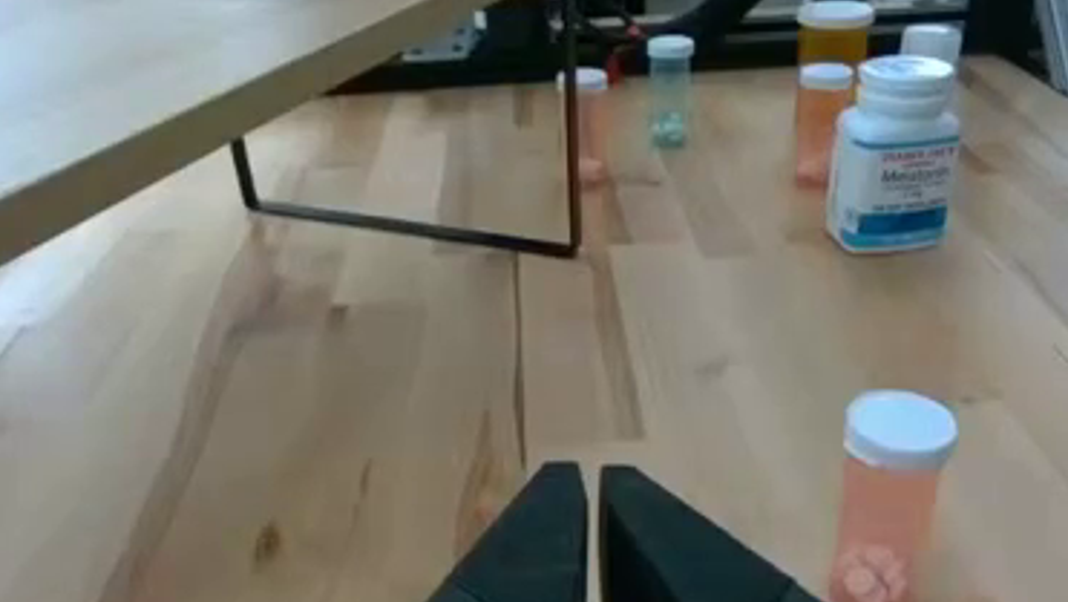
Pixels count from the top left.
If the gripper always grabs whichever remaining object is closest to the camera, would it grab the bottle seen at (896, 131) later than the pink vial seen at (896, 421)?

yes

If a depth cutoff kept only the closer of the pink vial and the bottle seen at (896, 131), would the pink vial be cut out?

no

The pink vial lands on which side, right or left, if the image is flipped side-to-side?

left

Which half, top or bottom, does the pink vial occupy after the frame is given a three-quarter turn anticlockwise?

bottom

